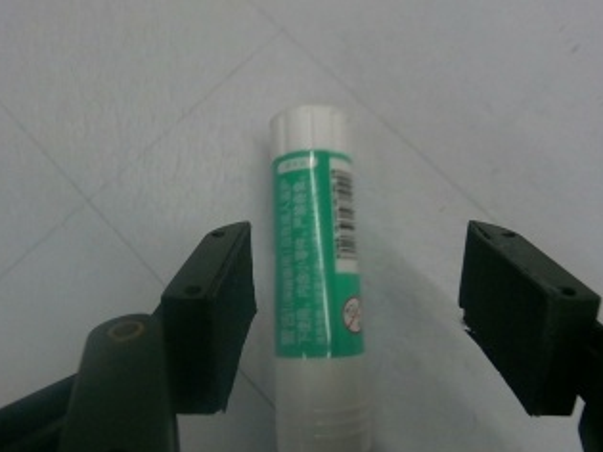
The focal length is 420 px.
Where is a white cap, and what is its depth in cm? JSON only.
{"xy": [309, 127], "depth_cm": 12.3}
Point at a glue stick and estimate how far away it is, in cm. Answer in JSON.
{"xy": [322, 401], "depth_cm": 10.9}
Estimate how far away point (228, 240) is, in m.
0.089
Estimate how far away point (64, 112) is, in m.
0.149
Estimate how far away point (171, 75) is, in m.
0.151
